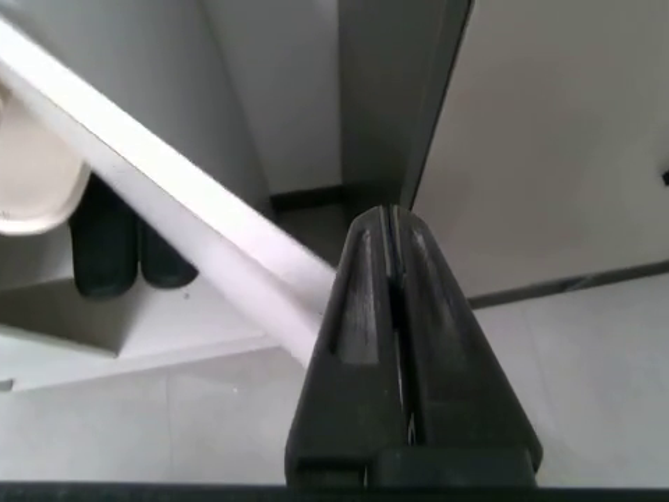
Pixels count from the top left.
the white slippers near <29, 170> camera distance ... 36 centimeters.
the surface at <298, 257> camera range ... 13 centimeters.
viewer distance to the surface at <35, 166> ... 36 centimeters.
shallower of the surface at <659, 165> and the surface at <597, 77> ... The surface at <597, 77>.
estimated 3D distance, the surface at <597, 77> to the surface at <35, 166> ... 40 centimeters.
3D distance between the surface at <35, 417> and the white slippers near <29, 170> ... 79 centimeters.
